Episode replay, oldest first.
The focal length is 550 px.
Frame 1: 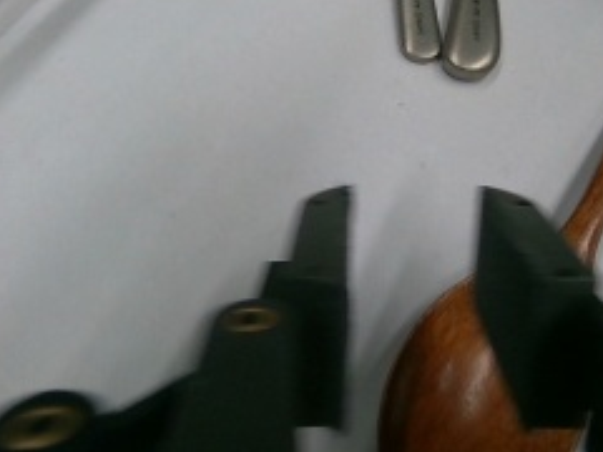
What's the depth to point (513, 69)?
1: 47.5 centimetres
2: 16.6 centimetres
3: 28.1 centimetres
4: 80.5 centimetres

2

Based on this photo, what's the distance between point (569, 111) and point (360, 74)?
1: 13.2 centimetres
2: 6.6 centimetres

2

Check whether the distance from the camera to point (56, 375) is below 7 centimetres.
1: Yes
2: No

2

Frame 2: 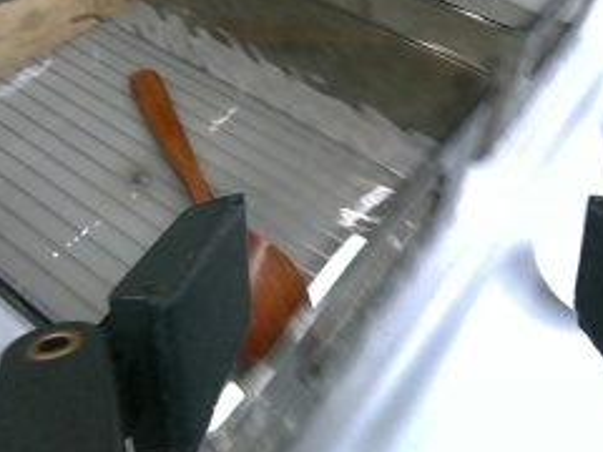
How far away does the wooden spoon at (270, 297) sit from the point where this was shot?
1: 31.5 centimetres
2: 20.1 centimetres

2

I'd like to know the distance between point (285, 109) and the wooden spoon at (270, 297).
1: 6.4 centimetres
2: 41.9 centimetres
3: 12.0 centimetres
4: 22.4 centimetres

3

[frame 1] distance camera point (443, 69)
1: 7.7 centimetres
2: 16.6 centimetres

2

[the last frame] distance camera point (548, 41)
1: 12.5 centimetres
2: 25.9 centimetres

2

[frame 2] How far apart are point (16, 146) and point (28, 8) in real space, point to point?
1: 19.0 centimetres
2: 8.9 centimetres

2

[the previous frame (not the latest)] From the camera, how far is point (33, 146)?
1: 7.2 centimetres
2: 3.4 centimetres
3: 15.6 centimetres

3

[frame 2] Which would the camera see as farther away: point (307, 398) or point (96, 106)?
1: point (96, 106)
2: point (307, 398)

1

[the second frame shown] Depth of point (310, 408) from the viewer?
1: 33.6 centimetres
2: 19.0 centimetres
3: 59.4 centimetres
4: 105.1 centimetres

2

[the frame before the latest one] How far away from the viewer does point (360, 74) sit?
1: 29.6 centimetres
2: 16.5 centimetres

2

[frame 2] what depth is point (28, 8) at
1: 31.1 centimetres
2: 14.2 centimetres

1

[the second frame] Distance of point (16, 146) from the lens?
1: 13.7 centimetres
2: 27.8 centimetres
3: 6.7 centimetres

2

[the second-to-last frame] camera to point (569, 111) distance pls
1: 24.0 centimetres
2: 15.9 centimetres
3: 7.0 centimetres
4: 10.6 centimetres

2

